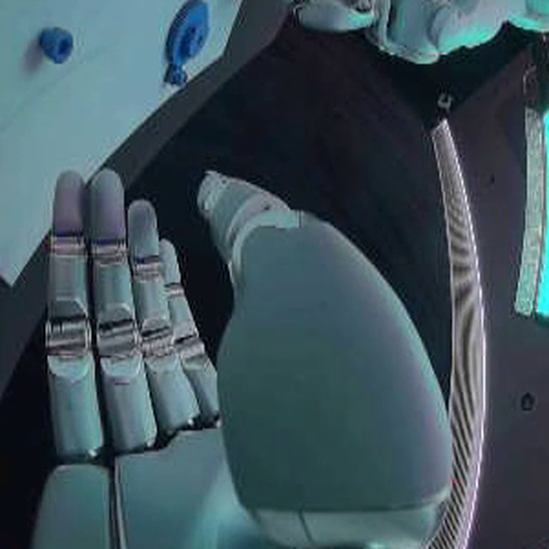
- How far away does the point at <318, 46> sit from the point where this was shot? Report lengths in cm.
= 153.6
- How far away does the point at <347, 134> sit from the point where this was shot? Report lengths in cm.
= 126.2
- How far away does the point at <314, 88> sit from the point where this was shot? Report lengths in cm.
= 127.5
